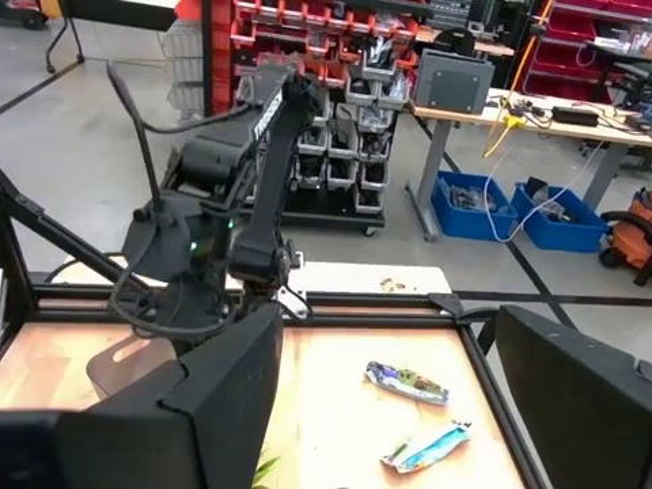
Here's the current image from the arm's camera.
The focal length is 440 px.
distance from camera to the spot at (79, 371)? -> It's about 25.3 in away.
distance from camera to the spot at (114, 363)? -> It's about 23.3 in away.
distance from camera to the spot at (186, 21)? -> It's about 95.8 in away.
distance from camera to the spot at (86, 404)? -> It's about 23.7 in away.
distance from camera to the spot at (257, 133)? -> It's about 20.0 in away.
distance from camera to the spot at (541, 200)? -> It's about 113.7 in away.
